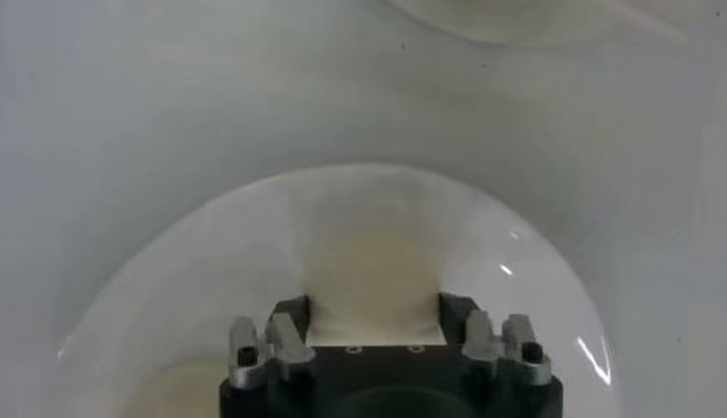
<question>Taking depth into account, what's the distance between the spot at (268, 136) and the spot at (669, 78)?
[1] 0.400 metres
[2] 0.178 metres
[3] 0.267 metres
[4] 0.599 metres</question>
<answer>[3]</answer>
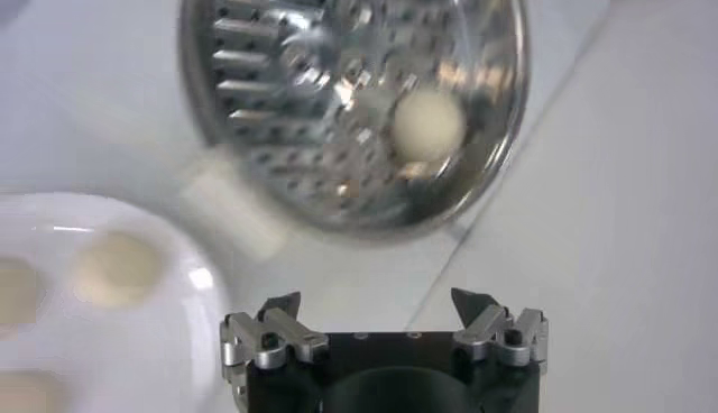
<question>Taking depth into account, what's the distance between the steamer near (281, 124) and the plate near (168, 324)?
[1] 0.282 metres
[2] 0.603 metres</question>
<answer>[1]</answer>
